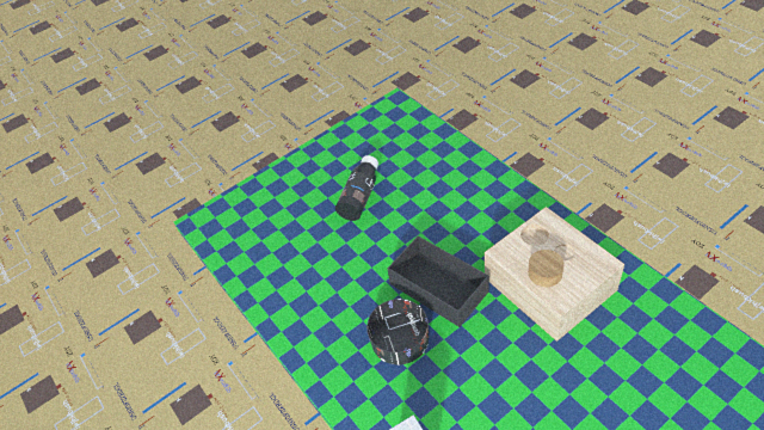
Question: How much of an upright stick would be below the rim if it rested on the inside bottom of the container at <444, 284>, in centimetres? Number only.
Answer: 4.0

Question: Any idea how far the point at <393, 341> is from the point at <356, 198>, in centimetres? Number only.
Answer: 25.5

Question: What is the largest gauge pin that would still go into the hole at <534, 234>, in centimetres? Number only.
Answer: 4.1

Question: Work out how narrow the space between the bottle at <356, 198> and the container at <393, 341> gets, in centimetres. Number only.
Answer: 18.8

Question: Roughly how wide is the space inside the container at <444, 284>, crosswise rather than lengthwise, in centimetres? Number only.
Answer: 7.2

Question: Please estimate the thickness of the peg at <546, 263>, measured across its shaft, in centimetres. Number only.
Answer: 4.7

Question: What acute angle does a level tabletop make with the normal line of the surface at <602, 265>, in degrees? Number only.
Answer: 90

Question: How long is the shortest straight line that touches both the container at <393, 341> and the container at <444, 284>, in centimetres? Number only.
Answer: 2.1

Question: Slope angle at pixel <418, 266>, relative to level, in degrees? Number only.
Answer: 1

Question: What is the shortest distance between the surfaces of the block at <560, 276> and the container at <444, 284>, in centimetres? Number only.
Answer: 1.3

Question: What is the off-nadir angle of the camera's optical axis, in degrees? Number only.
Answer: 41

